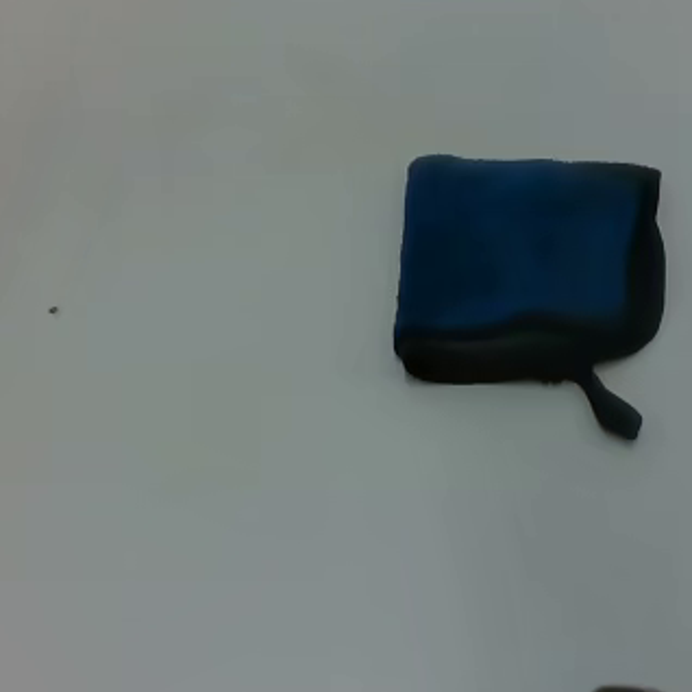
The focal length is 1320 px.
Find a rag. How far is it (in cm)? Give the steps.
Position in the image: (529, 266)
Opposite edges: (399, 284), (662, 305)
Size in pixels = √((662 − 399)² + (305 − 284)²) = 264 px
True size ≈ 11.2 cm
Depth = focal length × true size ÷ size in pixels = 1320 × 11.2 ÷ 264 = 56.0 cm
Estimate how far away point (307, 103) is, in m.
0.649
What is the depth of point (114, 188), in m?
0.627
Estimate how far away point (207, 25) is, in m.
0.681
